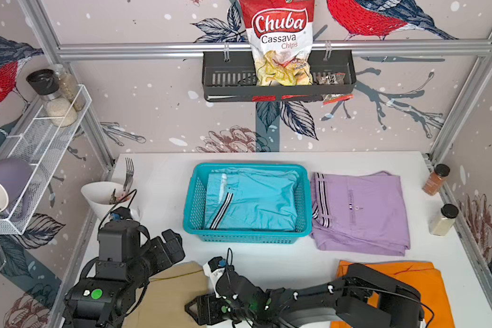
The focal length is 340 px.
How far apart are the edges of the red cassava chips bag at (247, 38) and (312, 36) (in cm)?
15.9
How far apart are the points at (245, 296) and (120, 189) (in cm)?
54.7
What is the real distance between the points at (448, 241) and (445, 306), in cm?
22.9
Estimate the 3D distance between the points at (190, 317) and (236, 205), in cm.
35.7
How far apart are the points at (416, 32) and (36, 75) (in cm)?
98.8
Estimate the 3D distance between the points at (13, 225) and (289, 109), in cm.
83.4
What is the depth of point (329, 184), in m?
1.126
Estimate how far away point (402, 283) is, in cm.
54.3
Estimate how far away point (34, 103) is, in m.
0.872
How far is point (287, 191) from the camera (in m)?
1.056
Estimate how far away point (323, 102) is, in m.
0.914
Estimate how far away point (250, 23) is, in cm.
82.3
